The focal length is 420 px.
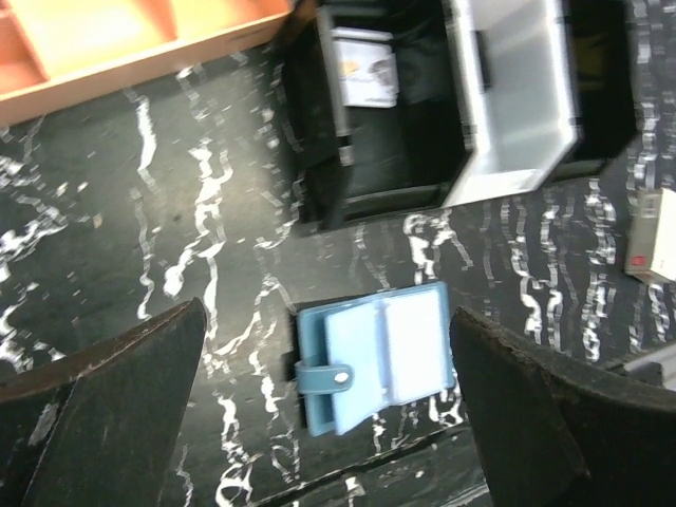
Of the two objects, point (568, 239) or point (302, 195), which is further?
point (568, 239)

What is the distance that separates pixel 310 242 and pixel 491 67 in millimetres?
268

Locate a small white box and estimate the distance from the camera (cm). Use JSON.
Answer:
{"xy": [654, 236], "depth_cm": 52.2}

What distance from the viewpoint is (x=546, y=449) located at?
81mm

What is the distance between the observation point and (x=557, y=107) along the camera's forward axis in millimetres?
368

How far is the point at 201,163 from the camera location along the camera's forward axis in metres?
0.304

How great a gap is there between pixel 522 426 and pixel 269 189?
268mm

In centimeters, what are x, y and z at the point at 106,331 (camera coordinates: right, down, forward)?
(-15.2, 5.1, 27.8)

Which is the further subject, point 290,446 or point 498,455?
point 290,446

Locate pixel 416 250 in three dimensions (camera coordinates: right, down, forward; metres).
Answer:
(0.081, -0.005, 0.391)

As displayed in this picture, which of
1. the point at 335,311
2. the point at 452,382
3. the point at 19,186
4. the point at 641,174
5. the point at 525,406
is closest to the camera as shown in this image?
the point at 525,406

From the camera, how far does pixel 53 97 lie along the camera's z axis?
0.245m

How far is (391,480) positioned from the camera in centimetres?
38.4

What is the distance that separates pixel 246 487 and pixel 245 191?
23.0 centimetres

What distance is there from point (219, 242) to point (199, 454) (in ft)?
0.520

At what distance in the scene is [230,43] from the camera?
0.293 metres

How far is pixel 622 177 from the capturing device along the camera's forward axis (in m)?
0.537

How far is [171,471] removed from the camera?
297 millimetres
